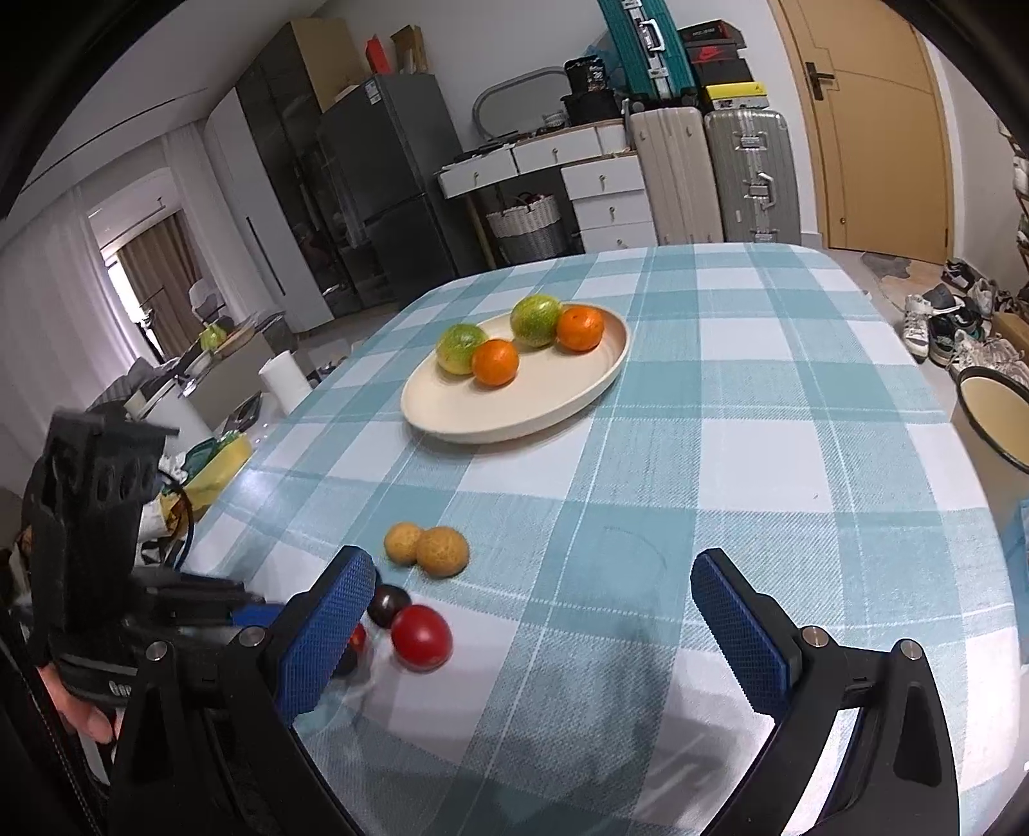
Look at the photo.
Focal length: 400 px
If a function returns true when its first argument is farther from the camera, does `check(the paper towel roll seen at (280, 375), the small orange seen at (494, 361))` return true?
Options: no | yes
yes
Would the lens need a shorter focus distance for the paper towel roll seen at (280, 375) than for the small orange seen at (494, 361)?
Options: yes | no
no
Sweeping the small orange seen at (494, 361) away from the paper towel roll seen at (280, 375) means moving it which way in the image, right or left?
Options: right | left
right
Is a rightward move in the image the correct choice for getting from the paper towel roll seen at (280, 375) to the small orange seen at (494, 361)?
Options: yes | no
yes
